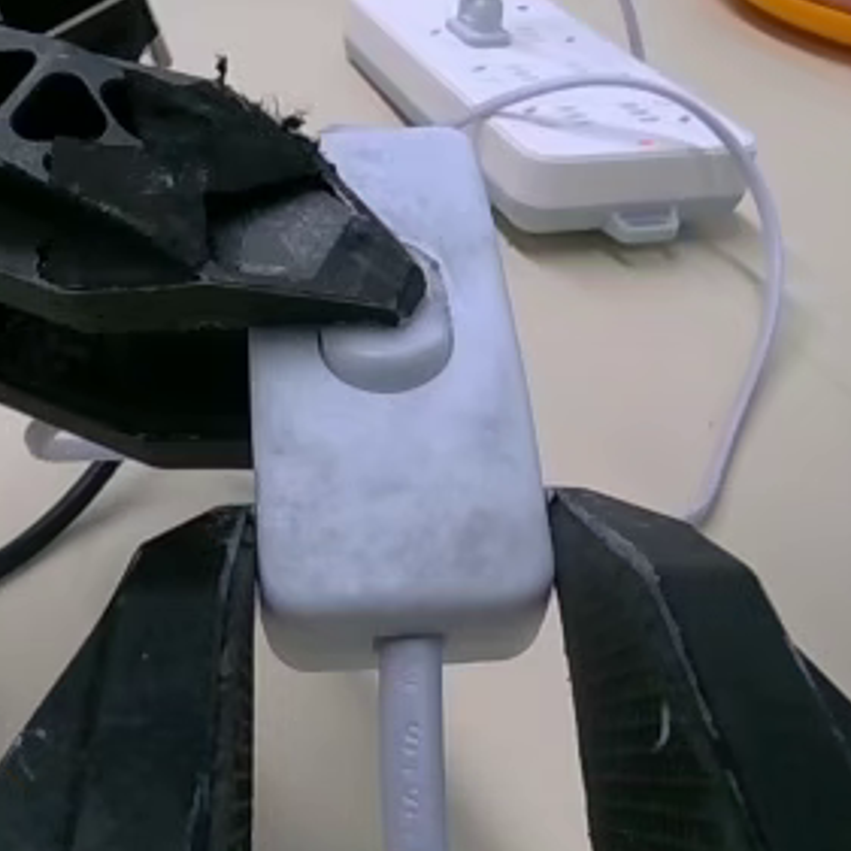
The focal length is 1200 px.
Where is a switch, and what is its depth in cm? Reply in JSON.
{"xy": [398, 464], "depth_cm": 9.8}
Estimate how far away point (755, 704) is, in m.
0.068
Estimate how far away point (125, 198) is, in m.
0.106
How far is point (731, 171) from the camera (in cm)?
38.6
